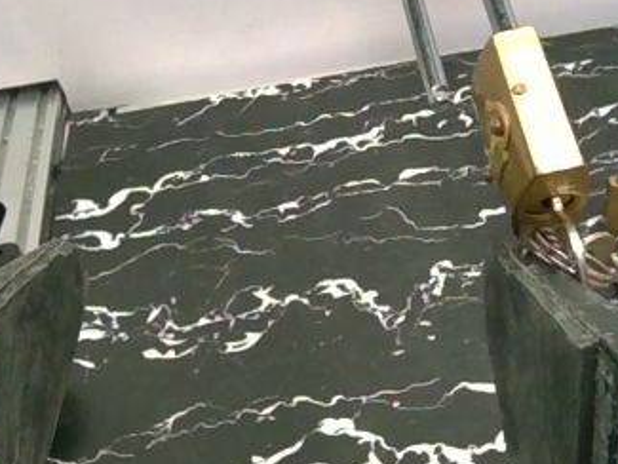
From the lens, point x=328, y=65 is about 30.5 inches away.
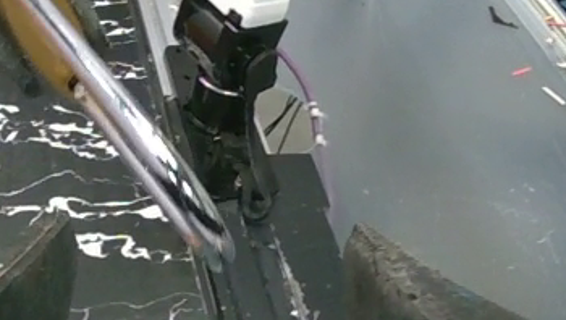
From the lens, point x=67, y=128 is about 24.5 inches away.
